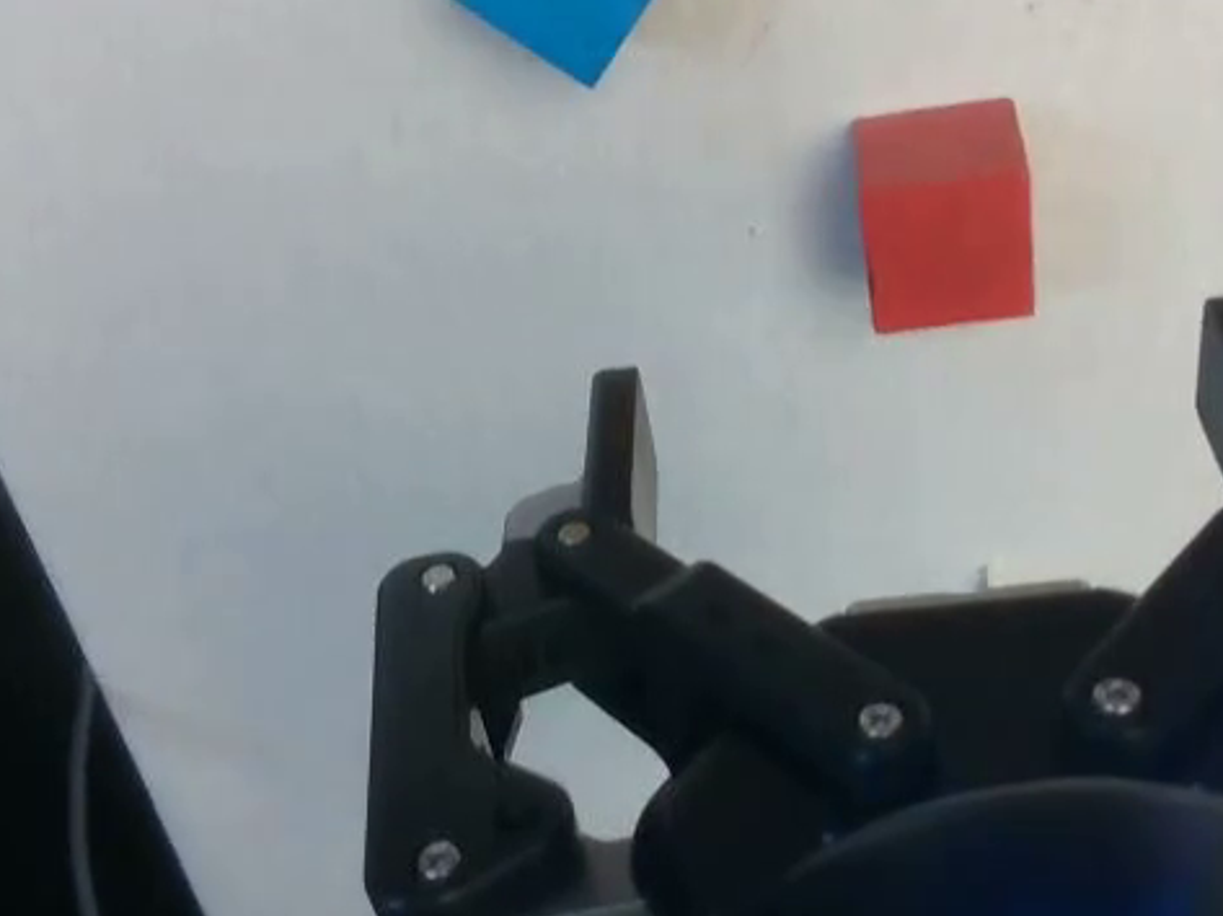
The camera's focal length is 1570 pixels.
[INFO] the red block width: 4.7 cm
